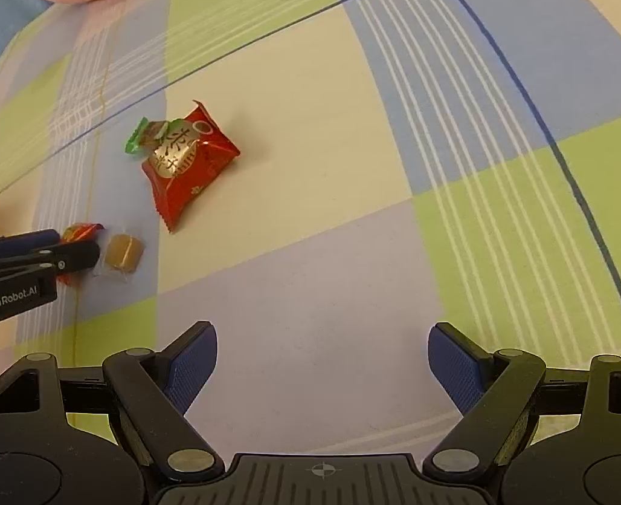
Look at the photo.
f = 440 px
measured depth of the spot at pixel x=577, y=402: 8 cm.
range to the spot at pixel x=211, y=308: 22 cm.
range delta the spot at pixel x=232, y=15 minus the spot at pixel x=458, y=418: 17 cm.
camera range to the spot at pixel x=43, y=10: 64 cm.
the spot at pixel x=149, y=227–the spot at pixel x=232, y=15 distance: 19 cm.
